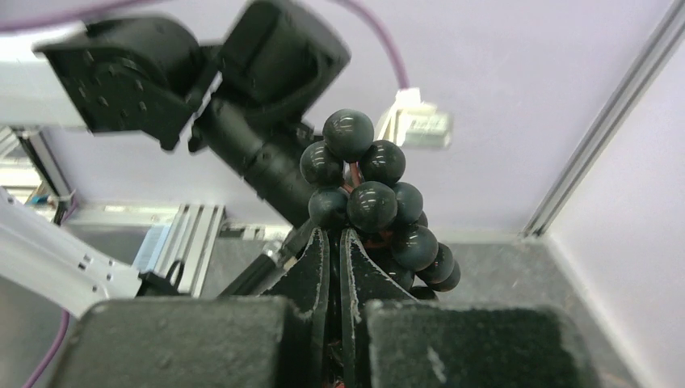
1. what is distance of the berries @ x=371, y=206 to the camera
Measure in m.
0.124
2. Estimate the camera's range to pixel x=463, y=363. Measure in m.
0.031
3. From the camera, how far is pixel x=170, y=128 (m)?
0.221
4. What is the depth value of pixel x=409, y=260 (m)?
0.138
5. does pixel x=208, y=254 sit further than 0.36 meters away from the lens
yes
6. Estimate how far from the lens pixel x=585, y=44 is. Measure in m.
0.554
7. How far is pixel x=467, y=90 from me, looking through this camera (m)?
0.596
